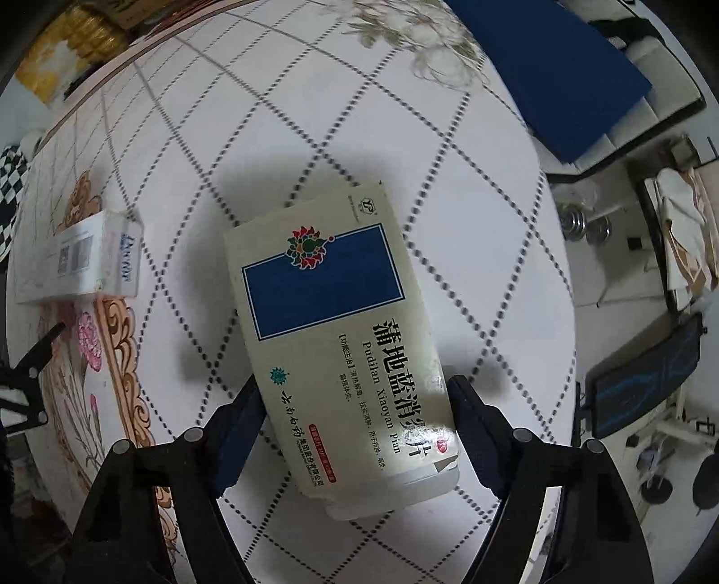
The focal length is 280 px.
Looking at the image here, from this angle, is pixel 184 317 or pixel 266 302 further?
pixel 184 317

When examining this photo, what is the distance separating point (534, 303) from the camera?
0.13 m

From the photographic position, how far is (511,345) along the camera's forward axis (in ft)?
0.42

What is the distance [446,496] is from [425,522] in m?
0.02

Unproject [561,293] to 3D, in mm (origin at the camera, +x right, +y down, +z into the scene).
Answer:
(116, -7, 125)

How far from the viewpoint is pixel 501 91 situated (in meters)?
0.13

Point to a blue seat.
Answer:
(552, 67)

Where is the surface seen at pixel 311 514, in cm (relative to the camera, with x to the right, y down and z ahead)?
(-2.7, 12.5, 13.2)

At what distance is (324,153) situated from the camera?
0.14m

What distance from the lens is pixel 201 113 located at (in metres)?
0.14

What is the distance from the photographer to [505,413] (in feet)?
0.41

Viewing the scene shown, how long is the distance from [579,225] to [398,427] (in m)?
1.07

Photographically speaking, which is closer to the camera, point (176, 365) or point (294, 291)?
point (294, 291)

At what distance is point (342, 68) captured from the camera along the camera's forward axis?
0.14m

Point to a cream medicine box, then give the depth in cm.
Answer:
[332,323], 9.4 cm

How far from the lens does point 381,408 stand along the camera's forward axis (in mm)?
92

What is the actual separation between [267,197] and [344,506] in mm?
154

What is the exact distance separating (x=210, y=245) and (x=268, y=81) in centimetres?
12.5
